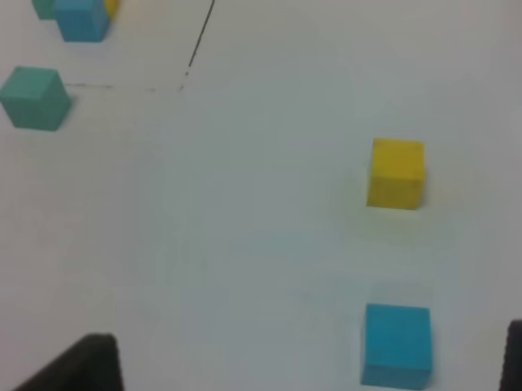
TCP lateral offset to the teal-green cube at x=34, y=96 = Left 21.7 cm
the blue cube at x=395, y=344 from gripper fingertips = 21.8 cm
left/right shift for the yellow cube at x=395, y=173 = Right 8.0 cm
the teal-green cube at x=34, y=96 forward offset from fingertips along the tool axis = 37.2 cm
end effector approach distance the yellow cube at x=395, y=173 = 29.1 cm
